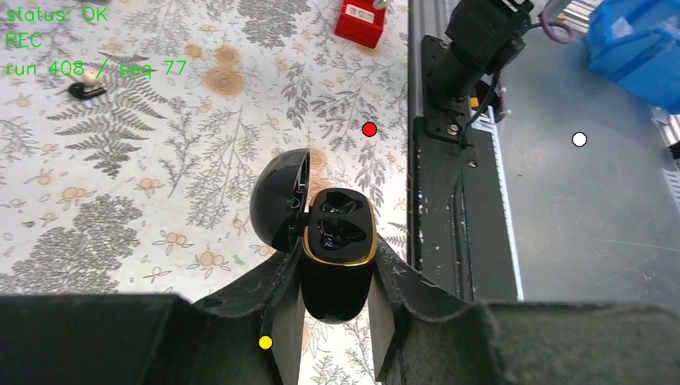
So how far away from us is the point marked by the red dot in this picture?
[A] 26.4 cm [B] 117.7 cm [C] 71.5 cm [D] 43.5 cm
D

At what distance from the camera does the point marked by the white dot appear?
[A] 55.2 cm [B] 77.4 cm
A

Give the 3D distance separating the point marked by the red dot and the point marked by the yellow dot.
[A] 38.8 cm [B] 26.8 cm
A

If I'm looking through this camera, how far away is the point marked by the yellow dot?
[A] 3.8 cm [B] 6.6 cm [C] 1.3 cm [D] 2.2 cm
B

